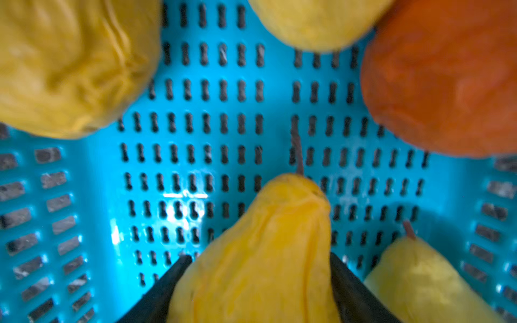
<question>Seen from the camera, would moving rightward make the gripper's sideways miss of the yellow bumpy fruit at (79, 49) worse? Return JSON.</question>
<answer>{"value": "yes"}</answer>
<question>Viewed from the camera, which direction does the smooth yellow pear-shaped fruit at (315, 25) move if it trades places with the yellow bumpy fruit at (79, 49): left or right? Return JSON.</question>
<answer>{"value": "left"}</answer>
